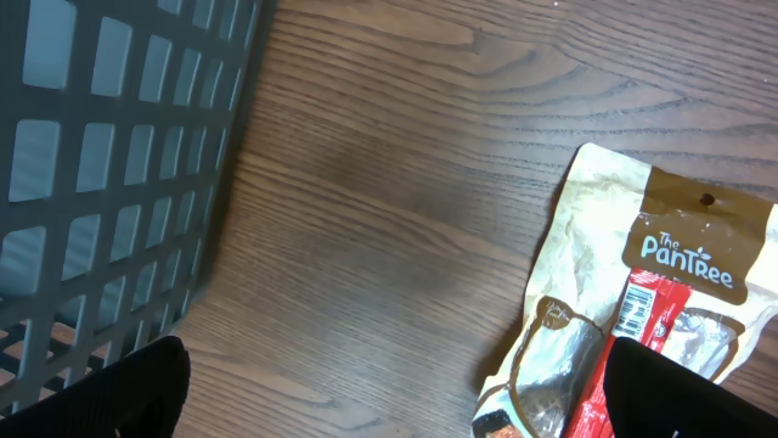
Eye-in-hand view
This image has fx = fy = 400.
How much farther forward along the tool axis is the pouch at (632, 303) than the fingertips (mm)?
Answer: Looks like 112mm.
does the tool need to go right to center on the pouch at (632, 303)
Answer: yes
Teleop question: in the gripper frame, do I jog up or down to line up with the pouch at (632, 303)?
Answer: Move down.
